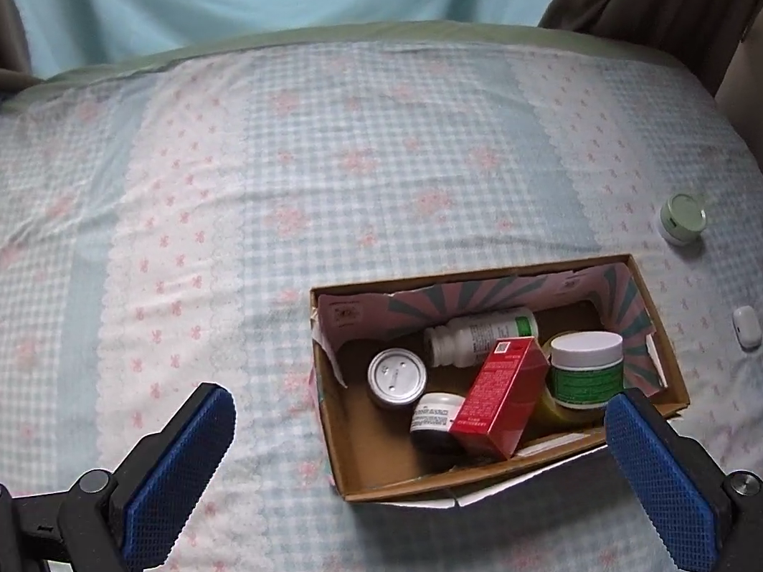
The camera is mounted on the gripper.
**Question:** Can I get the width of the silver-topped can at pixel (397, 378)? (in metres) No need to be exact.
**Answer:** Looks like 0.05 m.

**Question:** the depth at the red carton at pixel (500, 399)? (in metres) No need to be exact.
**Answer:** The red carton at pixel (500, 399) sits about 0.34 m away.

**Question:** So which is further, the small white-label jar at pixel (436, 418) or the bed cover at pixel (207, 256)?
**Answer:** That's the bed cover.

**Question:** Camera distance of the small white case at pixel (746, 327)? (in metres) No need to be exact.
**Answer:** Roughly 0.48 m.

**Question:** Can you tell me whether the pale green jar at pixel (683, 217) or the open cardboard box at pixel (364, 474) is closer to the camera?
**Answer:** The open cardboard box, it seems.

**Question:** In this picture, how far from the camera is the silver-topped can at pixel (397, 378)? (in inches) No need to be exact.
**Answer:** That's 15 in.

